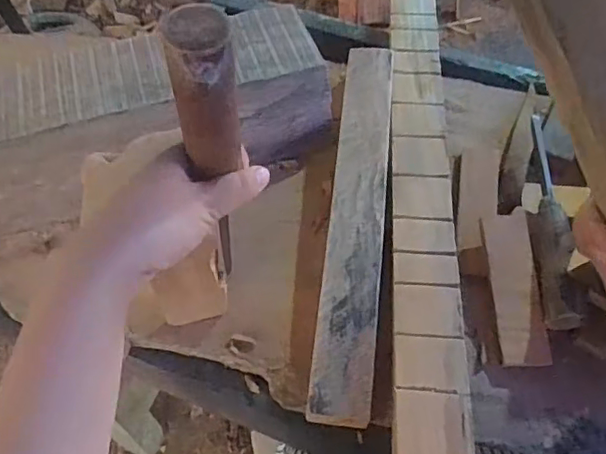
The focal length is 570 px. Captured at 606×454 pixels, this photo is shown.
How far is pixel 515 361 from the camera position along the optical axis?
0.484 meters

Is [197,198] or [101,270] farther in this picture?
[197,198]

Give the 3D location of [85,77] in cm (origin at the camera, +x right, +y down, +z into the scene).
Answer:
(-21.5, -14.8, 56.0)

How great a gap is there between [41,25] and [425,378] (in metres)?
1.837

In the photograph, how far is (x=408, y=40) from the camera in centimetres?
69.3

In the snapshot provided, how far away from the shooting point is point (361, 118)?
23.39 inches

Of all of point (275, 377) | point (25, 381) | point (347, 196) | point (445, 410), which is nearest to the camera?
point (25, 381)

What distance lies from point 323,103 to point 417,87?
0.122 m

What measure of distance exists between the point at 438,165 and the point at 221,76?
346 mm

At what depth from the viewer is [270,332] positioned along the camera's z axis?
504 mm

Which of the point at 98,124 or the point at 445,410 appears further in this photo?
the point at 98,124

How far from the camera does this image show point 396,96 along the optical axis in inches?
25.00

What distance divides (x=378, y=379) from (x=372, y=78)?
330 mm

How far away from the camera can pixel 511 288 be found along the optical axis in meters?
0.509

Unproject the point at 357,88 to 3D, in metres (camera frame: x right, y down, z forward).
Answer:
(0.060, -0.151, 0.619)

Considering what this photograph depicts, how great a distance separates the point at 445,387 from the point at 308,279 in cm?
15.9

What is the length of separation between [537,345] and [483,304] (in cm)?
5.6

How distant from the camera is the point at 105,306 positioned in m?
0.290

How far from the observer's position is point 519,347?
1.597 feet

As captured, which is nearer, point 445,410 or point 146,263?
point 146,263

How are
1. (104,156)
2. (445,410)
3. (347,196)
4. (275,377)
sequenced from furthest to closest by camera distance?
(347,196) → (275,377) → (445,410) → (104,156)

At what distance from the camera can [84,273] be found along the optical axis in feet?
0.932

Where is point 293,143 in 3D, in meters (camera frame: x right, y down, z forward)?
(-0.010, -0.088, 0.599)
